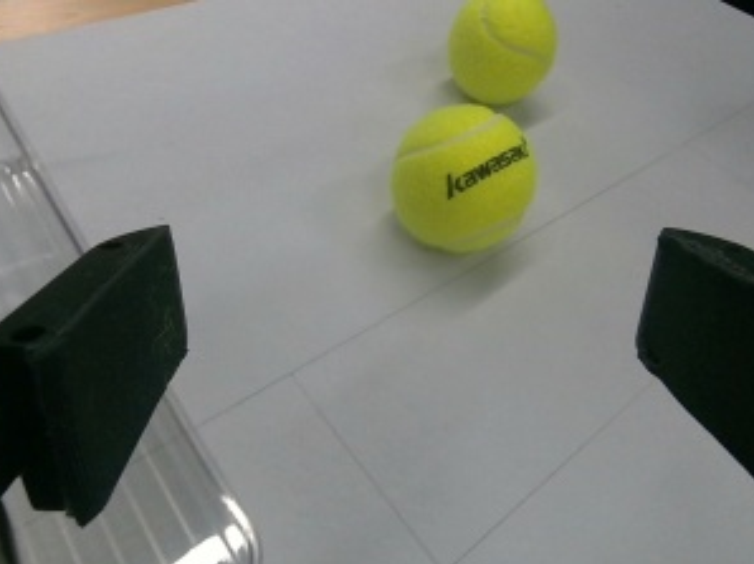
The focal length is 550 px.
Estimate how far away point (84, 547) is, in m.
0.172
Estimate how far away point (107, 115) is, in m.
0.307
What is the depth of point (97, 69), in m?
0.333
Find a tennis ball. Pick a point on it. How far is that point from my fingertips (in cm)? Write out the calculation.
Where the fingertips would meet: at (401, 279), depth ≈ 10.8 cm
Tennis ball: at (464, 170), depth ≈ 22.5 cm
Ahead = object depth − fingertip depth = 22.5 − 10.8 = 11.7 cm
Right of the fingertips ≈ 3.1 cm
Down from the fingertips ≈ -5.0 cm
Straight-line distance = √(ahead² + right² + down²) = √(11.7² + 3.1² + (-5.0)²) = 13.1 cm
